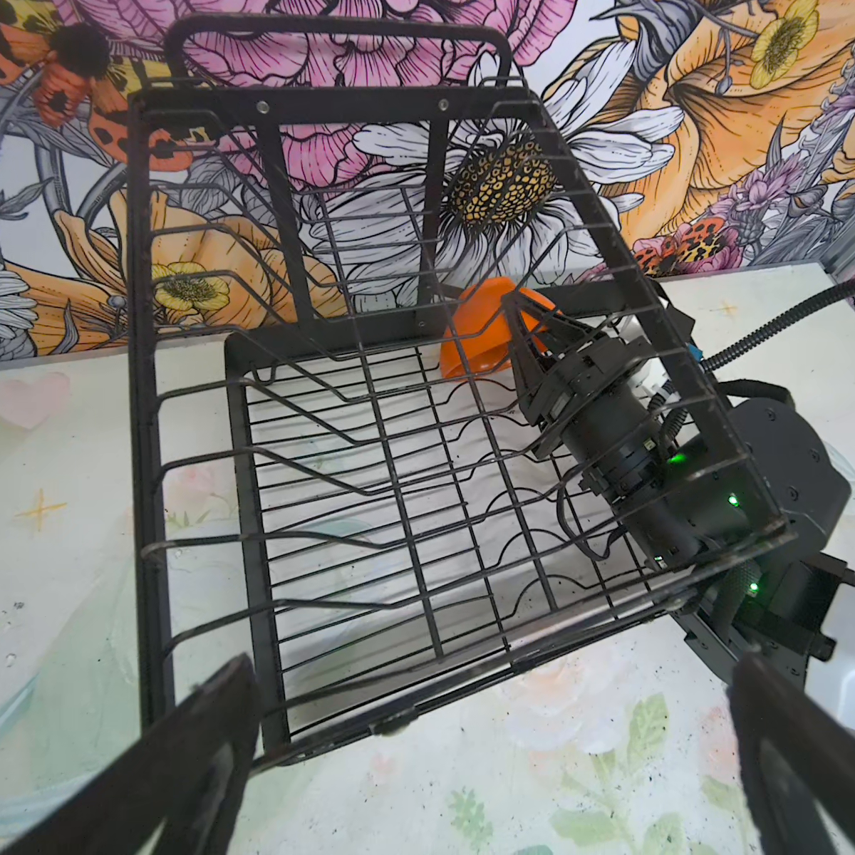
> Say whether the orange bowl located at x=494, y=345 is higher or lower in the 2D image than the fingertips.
higher
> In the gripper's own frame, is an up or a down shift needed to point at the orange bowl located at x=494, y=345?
down
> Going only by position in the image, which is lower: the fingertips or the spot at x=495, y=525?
the fingertips
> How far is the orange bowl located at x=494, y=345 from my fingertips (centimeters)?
28.1
